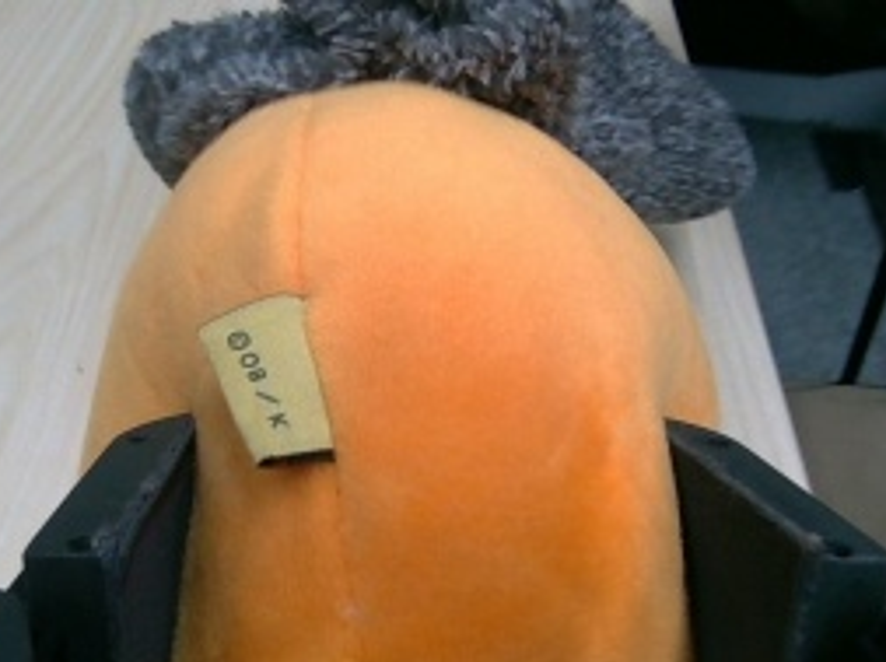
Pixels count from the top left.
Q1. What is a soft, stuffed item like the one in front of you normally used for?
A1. It is normally used as a toy for playing with or cuddling.

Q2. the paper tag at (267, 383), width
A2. 1.0 cm

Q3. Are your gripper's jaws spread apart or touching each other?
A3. They are spread apart, with the orange object between them.

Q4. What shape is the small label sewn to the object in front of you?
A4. Roughly rectangular

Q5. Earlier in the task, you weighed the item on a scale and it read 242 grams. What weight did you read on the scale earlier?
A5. The scale read 242 grams.

